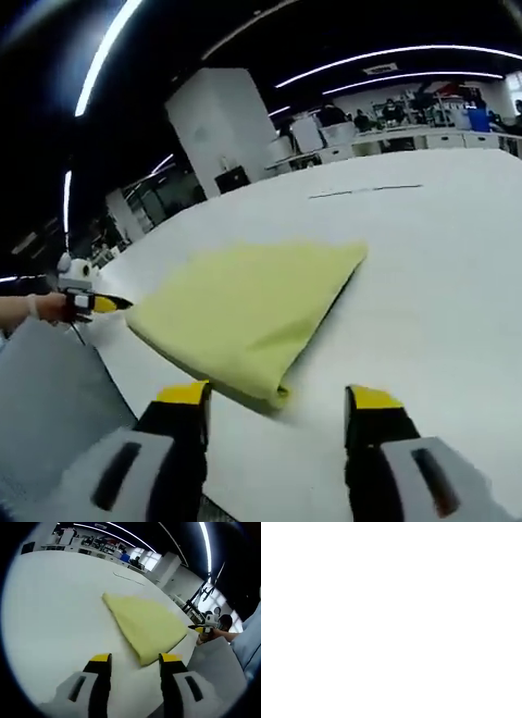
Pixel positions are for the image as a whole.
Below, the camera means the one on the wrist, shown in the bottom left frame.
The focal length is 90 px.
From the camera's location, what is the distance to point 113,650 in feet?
0.451

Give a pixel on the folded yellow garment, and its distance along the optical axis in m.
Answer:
(144, 626), 0.225 m

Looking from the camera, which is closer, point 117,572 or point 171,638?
point 171,638

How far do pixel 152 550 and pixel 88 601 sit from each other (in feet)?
22.063

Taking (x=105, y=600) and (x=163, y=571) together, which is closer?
(x=105, y=600)

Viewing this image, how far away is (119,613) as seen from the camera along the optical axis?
0.210 metres

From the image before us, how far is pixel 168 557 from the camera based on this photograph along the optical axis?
348.8cm

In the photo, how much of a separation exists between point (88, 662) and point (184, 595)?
5118mm

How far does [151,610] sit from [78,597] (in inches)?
9.92

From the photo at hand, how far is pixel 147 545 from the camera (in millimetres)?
3944

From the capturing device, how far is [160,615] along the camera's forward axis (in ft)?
1.118

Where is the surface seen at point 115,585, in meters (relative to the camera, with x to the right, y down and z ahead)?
(-0.085, -0.143, 0.354)

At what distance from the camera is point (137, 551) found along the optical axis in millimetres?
5429

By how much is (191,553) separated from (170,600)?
12.138 feet

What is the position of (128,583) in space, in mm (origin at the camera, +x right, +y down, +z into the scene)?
(-34, -196, 474)

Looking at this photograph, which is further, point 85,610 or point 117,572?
point 117,572

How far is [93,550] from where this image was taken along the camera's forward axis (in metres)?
1.591

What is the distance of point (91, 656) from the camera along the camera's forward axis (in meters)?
0.108

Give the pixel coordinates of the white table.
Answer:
[48, 603]
